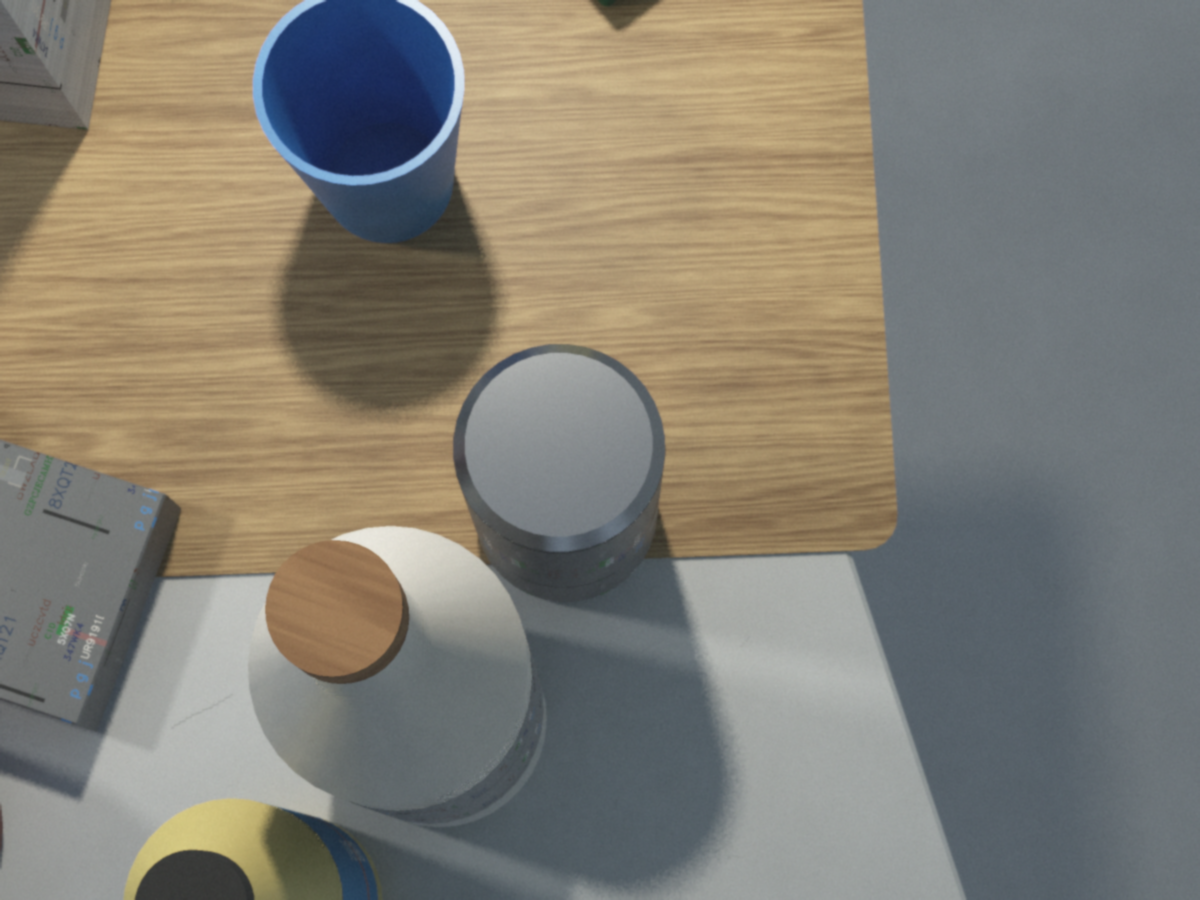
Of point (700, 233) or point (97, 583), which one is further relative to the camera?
point (700, 233)

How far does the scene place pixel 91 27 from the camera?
2.576ft

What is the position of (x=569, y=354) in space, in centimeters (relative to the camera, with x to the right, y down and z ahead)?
(-0.9, -3.0, 65.2)

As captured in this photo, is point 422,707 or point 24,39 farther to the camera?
point 24,39

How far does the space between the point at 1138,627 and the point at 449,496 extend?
1056mm

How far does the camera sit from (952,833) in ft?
5.449

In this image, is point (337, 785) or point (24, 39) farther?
point (24, 39)

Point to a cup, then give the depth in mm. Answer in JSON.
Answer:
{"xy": [365, 110], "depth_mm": 781}

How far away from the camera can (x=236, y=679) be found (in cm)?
75.6

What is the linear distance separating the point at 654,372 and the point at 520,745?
0.194 m

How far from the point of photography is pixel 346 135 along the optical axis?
2.590ft

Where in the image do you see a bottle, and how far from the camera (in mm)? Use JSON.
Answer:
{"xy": [398, 677], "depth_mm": 496}

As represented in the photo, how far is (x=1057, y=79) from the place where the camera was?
1.792 meters

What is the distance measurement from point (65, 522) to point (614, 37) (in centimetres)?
27.5

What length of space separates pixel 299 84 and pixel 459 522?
0.546 ft

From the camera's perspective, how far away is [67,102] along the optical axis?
0.769 meters

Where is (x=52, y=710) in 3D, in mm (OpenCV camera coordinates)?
(-189, 90, 723)

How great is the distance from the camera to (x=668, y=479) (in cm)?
76.8

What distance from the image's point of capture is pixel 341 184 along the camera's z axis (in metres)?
0.692
